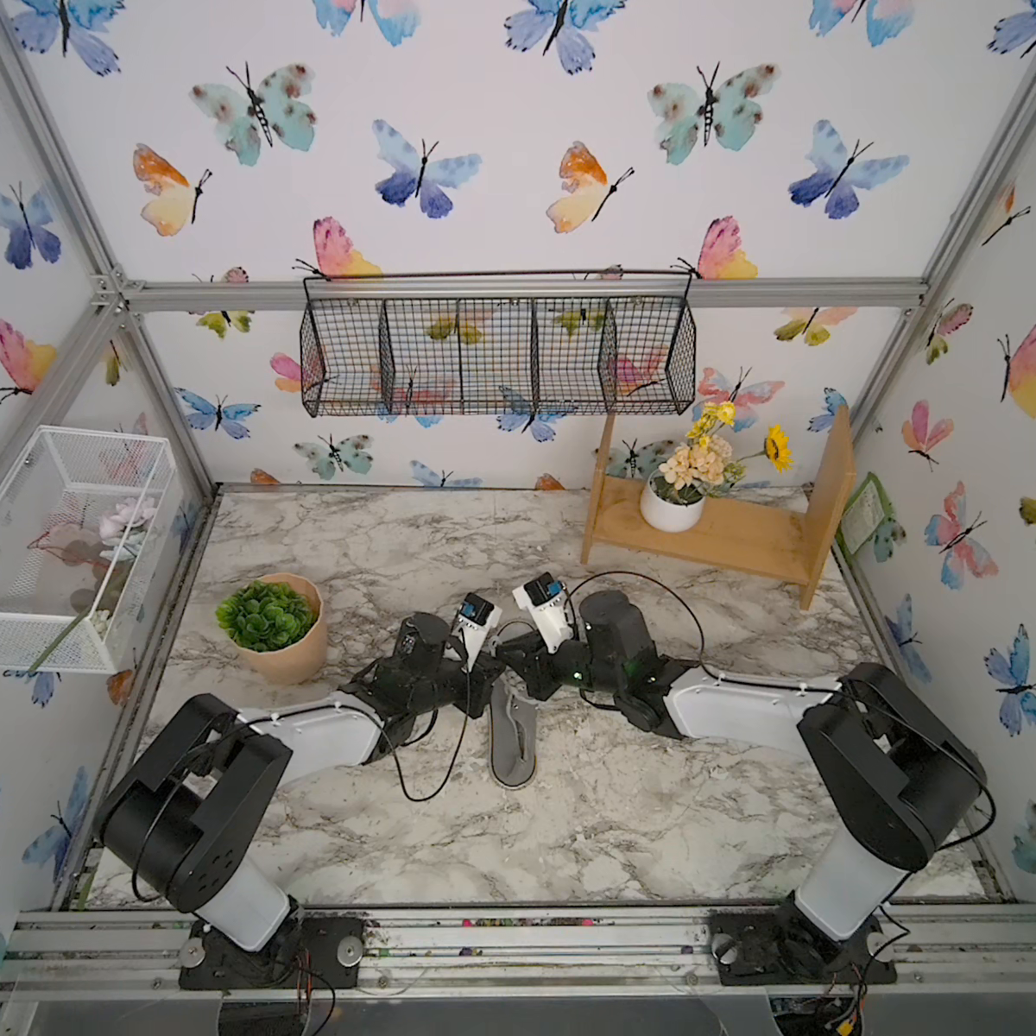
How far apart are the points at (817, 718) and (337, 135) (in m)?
0.854
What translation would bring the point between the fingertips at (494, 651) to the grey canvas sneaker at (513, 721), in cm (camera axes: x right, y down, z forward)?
2.6, 9.8, 1.4
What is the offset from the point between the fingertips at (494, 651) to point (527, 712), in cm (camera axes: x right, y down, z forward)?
4.7, 8.8, 2.0
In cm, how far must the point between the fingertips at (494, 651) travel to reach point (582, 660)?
14.6
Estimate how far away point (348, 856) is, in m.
0.826
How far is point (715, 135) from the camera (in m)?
0.824
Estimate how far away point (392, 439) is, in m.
1.181
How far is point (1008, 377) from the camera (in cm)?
83.4
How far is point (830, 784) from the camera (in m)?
0.498
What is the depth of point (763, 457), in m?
0.956
